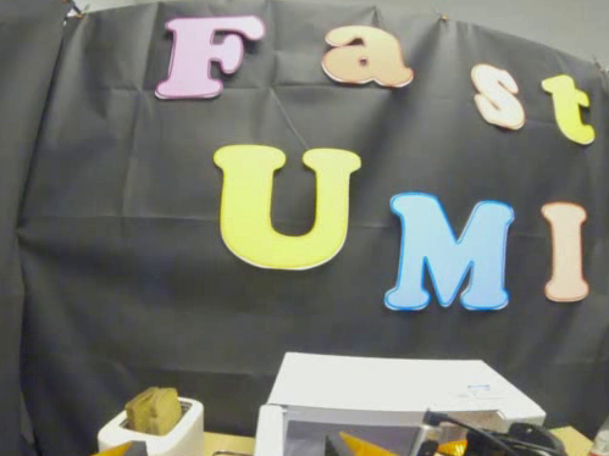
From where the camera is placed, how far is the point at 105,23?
3.222 ft

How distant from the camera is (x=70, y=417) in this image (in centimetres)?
81.4

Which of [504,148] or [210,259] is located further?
[504,148]

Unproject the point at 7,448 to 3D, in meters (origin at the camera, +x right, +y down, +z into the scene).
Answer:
(-0.713, 0.607, 0.603)

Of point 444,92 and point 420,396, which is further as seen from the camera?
point 444,92

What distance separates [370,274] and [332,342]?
0.209 m

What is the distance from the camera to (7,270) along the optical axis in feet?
2.435

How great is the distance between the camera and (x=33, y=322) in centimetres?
79.4

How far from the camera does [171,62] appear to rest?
3.289 feet

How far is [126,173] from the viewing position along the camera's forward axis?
901 mm

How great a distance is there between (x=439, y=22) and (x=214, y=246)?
1109 millimetres

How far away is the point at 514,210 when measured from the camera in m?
1.020

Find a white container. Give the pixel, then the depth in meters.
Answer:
(155, 444), 0.464 meters

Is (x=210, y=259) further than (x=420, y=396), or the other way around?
(x=210, y=259)

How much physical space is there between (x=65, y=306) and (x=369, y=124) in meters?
0.962

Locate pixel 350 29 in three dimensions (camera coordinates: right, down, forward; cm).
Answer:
(17.4, -70.9, 108.3)

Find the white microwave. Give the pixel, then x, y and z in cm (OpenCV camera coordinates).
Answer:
(392,395), at (14.7, 28.7, 54.6)

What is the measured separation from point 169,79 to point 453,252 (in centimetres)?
93.7

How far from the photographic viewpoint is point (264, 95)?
1.002 m
